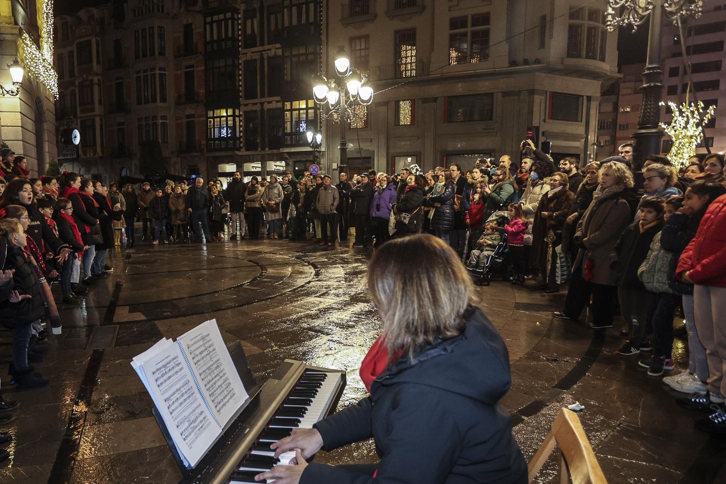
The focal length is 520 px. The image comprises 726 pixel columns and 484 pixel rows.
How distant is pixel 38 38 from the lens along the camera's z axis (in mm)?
22220

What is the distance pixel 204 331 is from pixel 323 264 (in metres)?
9.91

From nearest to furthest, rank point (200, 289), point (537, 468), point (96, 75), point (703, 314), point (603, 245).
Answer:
point (537, 468), point (703, 314), point (603, 245), point (200, 289), point (96, 75)

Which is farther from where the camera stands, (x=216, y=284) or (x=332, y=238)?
(x=332, y=238)

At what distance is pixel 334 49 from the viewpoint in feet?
104

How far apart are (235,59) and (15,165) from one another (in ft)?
104

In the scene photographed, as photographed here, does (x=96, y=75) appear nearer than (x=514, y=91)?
No

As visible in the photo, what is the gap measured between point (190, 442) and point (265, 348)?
4217mm

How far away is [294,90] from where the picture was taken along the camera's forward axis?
36.7m

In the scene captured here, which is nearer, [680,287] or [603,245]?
[680,287]

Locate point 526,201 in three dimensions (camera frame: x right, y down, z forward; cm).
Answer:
(298, -74, 1002)

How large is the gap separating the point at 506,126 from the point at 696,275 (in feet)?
79.1

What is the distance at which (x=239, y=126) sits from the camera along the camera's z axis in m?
40.2

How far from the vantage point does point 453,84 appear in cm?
2841

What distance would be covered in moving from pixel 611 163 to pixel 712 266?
106 inches

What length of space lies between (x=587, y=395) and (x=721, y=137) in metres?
84.5

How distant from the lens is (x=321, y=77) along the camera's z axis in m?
20.0

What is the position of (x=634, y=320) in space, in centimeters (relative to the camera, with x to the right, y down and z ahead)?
(298, 88, 607)

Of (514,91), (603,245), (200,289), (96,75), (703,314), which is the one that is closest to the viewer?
(703,314)

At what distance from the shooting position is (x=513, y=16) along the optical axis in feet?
90.2

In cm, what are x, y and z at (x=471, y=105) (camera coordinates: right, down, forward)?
(556, -715, 2825)

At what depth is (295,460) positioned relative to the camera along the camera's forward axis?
188 centimetres

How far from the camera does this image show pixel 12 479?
10.1 feet
